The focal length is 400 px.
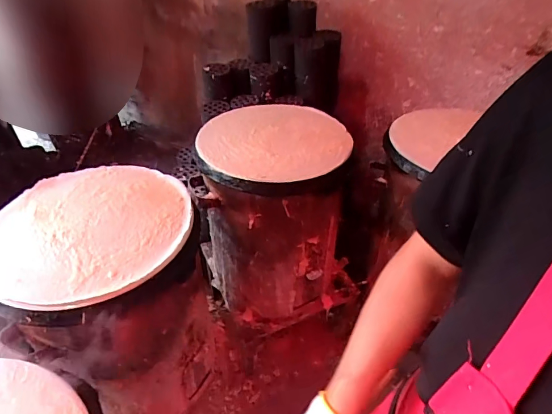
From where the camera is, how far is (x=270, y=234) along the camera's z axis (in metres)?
0.957

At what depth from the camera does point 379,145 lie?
1.911 m

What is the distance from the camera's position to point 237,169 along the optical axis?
0.882m

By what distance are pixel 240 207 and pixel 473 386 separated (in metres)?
0.707

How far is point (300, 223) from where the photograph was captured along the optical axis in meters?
0.968

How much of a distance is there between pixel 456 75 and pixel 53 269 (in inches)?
58.78

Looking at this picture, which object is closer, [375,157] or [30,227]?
[30,227]

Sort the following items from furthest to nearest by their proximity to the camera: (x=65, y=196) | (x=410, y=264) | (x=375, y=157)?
(x=375, y=157), (x=65, y=196), (x=410, y=264)

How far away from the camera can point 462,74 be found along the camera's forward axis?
1.515m

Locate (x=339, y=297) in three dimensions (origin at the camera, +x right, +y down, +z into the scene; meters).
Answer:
(0.192, 0.275, 1.221)

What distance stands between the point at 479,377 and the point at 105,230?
0.641 m

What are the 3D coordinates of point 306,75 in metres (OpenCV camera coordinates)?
(0.114, -0.482, 1.474)

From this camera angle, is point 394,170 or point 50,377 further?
point 394,170

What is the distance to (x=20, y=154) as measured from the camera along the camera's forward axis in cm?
141.5

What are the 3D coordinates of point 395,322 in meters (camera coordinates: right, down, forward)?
(0.126, 0.122, 0.425)

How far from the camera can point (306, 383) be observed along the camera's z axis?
1.348 meters

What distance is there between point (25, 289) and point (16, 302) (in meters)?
0.024

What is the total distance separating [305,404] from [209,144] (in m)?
0.911

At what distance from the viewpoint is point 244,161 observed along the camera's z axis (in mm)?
904

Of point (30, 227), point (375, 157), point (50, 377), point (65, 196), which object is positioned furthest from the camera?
point (375, 157)

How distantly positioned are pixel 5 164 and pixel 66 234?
0.786 meters

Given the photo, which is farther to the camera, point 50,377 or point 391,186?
point 391,186

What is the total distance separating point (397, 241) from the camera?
3.610 ft
